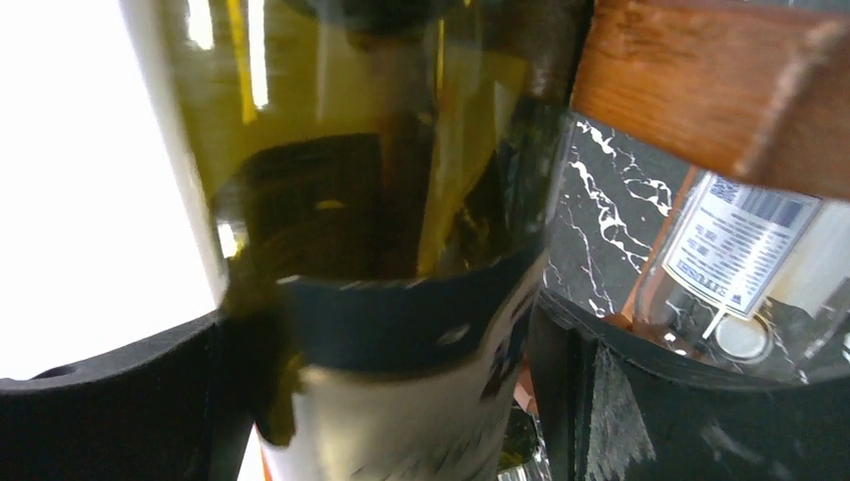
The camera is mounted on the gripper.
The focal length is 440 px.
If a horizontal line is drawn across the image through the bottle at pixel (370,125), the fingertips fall below it.
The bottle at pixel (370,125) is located 9.9 cm from the end effector's fingertips.
